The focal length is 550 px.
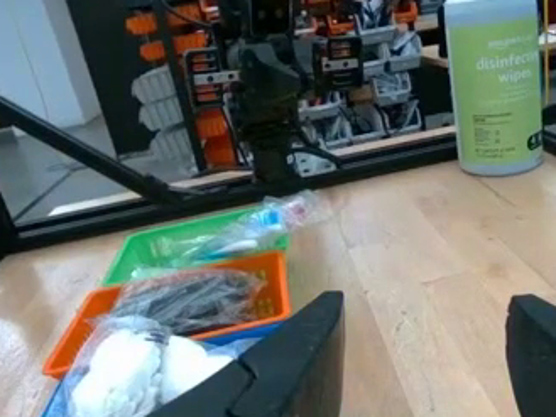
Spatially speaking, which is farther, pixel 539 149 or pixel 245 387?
pixel 539 149

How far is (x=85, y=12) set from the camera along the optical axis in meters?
4.18

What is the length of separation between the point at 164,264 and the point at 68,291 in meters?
0.12

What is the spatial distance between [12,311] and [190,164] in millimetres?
2445

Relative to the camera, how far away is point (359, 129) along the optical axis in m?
2.46

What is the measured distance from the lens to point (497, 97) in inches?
23.54

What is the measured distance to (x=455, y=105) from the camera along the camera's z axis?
64.9 centimetres

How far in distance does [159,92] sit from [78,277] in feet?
7.75

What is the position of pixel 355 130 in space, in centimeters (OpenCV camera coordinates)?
(35.7, -35.1, 246.6)

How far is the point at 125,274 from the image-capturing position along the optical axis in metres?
0.51

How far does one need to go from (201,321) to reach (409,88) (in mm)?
2121

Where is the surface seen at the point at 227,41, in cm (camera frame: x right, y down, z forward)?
(-5.2, -18.2, 61.6)

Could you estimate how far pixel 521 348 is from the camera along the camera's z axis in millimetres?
89

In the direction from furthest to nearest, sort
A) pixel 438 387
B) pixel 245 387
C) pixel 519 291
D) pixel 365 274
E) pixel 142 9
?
pixel 142 9 > pixel 365 274 > pixel 519 291 > pixel 438 387 > pixel 245 387

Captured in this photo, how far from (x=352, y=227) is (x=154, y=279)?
0.796ft

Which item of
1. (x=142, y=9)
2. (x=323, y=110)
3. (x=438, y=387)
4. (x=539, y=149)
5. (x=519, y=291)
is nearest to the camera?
(x=438, y=387)

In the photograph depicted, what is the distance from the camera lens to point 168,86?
284.6 cm

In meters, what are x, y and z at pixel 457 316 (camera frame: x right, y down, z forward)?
(0.133, 0.081, 0.390)

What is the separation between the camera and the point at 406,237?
540 mm

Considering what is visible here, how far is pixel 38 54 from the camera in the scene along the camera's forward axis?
16.905 ft

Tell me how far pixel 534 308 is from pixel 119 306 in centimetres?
33.9

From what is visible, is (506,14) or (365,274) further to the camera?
(506,14)

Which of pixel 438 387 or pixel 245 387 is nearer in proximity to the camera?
pixel 245 387
